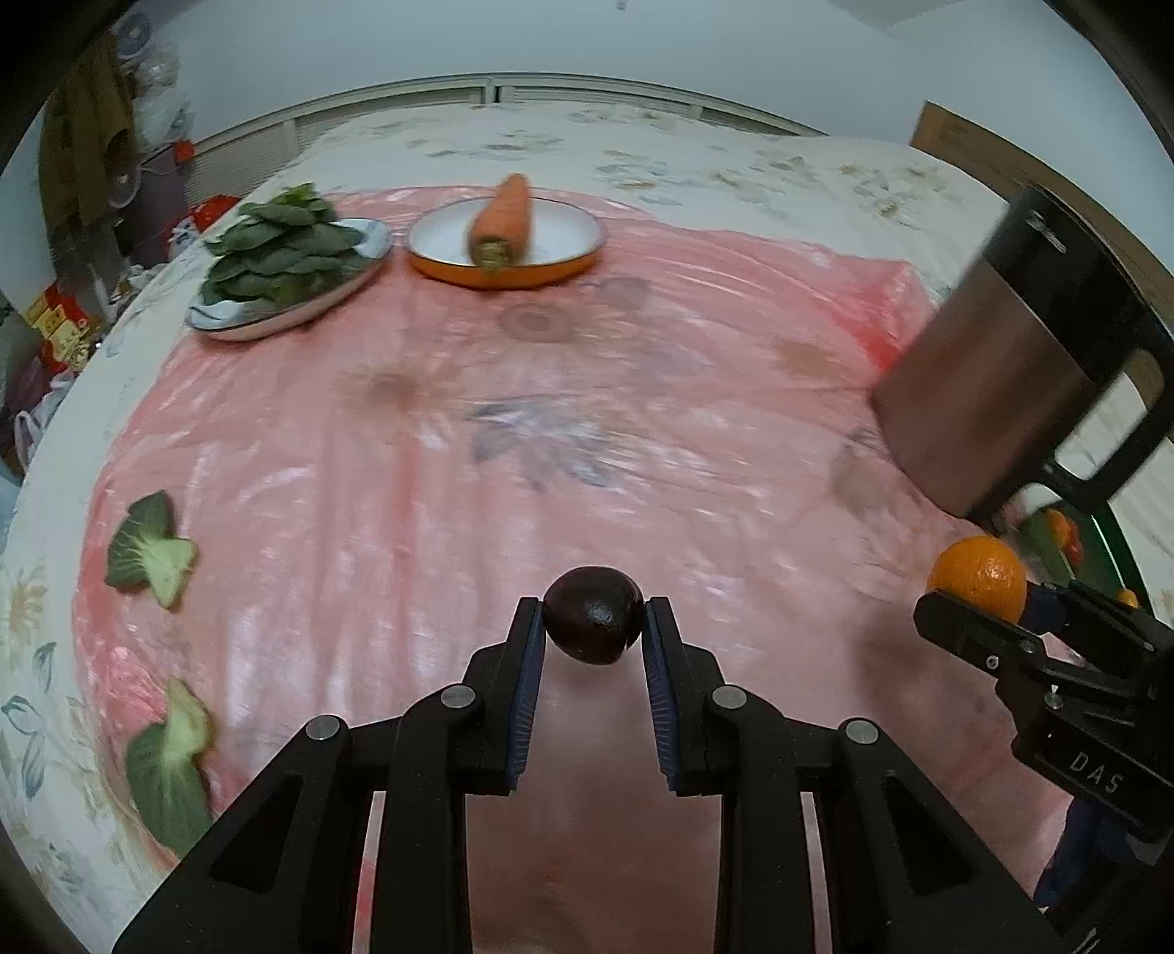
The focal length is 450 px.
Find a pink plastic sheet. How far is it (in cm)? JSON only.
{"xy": [376, 475], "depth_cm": 19.0}
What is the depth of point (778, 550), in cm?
19.9
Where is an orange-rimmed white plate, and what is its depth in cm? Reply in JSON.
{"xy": [569, 236], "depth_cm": 34.3}
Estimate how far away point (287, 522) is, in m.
0.168
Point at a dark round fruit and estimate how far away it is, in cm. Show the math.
Position in the image: (593, 610)
Opposite edges: (543, 615), (643, 615)
Apparent span = 643 − 543 = 100 px
Physical span ≈ 2.6 cm
Distance = focal length × physical span ÷ apparent span = 450 × 2.6 ÷ 100 = 11.7 cm
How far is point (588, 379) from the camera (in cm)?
24.9
